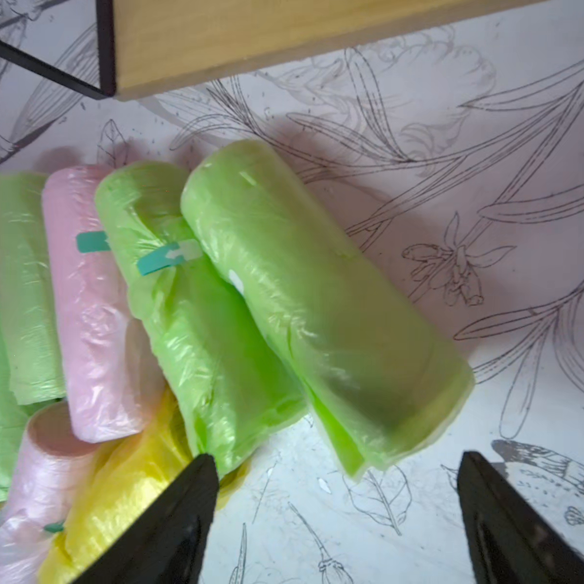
How much farther forward along the gripper's pointing direction is the pink roll located at (109,361) than the fingertips (cm)? Roughly is fine.

Approx. 8 cm.

Lining up with the lime green roll located at (9,197) — what's the left/right and up/down move for the gripper (cm)? Roughly is fine.

Left by 20 cm and up by 4 cm.

How far forward is the lime green roll located at (9,197), measured from the fingertips along where the gripper points (cm)? Roughly is fine.

Approx. 13 cm.

Figure out whether the pink roll located at (109,361) lies left or right of the hand.

Left.

